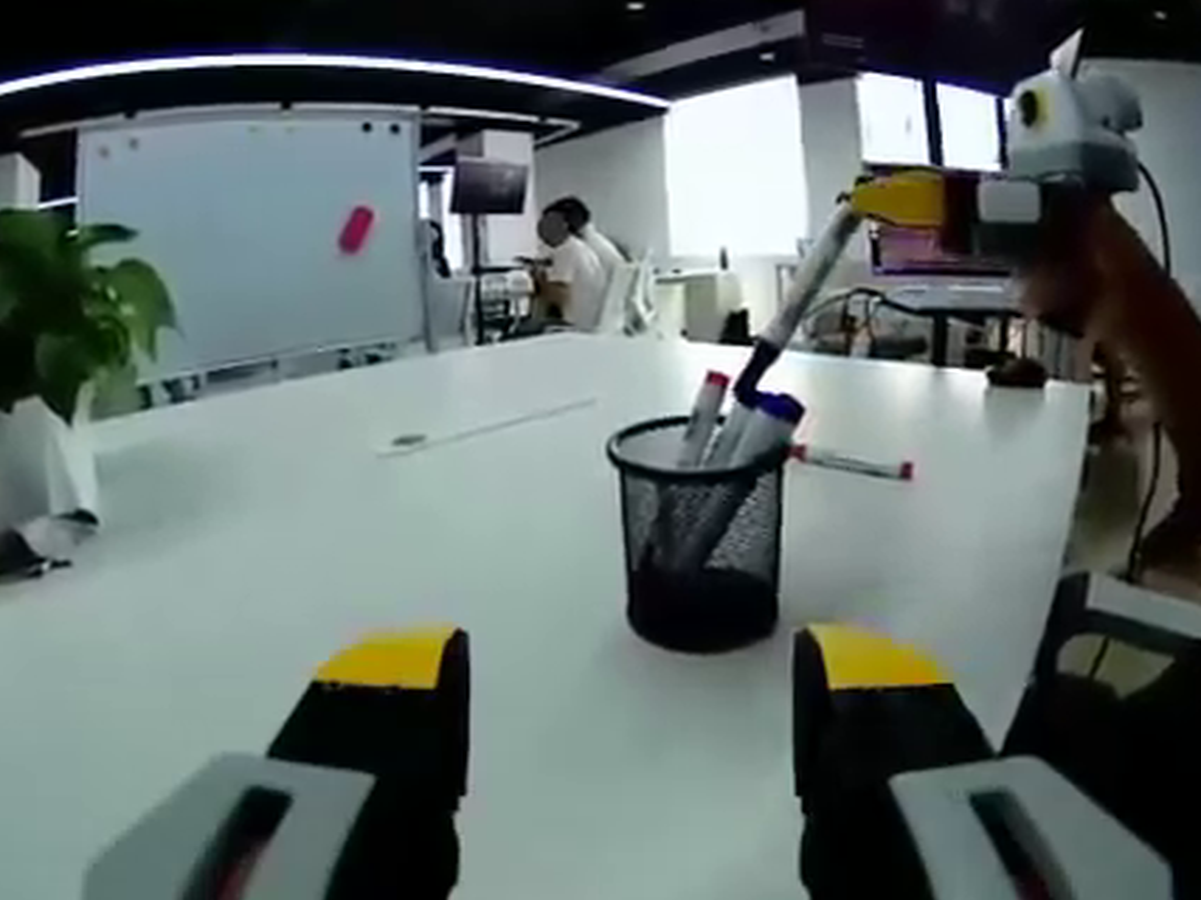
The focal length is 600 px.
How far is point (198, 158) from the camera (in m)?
1.04
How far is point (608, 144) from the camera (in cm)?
622.4
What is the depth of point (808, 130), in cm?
484.6
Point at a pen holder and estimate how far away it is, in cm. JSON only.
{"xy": [698, 524], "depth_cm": 25.7}
